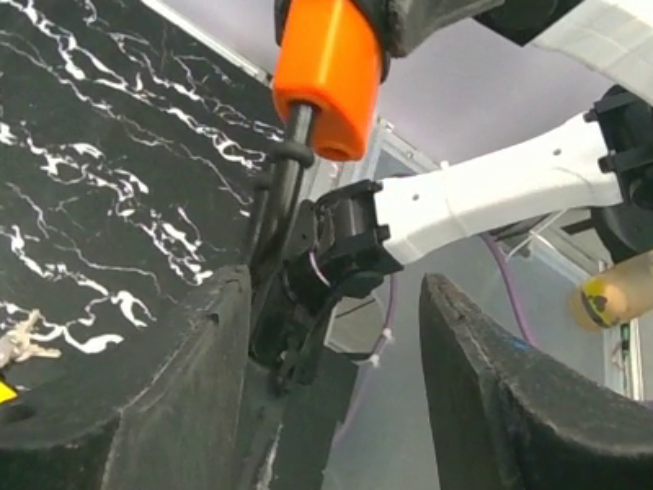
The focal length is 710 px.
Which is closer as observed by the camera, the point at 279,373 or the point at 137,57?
the point at 279,373

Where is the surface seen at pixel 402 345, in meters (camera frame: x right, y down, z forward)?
(0.082, 0.107, 0.767)

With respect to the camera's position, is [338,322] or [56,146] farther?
[338,322]

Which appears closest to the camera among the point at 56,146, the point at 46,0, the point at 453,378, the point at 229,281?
the point at 453,378

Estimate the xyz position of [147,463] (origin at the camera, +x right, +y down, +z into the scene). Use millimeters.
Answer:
(-18, 22, 72)

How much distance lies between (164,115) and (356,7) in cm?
58.6

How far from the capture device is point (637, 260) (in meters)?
0.916

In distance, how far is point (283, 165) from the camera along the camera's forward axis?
0.528 feet

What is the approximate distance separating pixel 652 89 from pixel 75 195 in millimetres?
470

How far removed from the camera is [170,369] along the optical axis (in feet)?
0.294

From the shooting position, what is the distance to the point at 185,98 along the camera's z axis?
74.6 cm

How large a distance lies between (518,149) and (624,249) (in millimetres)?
1026

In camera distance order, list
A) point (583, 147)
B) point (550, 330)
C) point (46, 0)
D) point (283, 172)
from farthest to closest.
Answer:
1. point (550, 330)
2. point (46, 0)
3. point (583, 147)
4. point (283, 172)

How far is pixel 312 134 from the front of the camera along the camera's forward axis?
6.42 inches

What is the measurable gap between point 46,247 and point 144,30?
291 mm

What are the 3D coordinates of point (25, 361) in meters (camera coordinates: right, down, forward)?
(-0.226, 0.087, 0.539)

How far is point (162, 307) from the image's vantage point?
625 millimetres

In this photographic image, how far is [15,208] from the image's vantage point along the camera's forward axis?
58.7 centimetres

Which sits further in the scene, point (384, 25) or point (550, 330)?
point (550, 330)

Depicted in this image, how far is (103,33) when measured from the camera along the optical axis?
0.722 meters

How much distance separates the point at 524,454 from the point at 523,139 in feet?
2.843

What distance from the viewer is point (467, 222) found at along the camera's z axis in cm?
58.1
